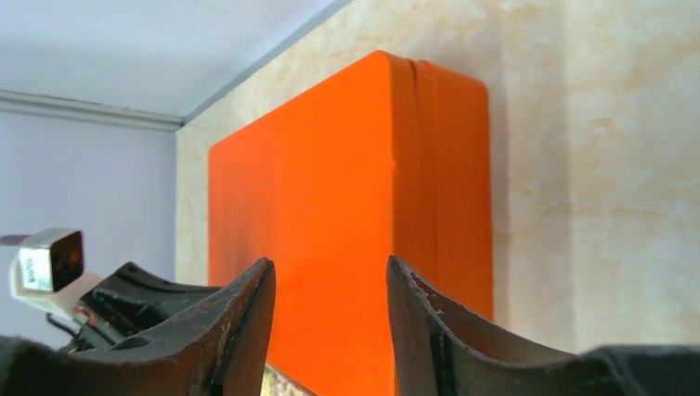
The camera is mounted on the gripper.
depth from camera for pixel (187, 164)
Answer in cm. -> Close to 76.5 centimetres.
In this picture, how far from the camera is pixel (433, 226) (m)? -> Approximately 0.214 metres.
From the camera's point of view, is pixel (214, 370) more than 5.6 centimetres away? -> Yes
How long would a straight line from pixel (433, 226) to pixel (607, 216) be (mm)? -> That's roughly 83 millimetres.
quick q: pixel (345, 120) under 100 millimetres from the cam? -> No
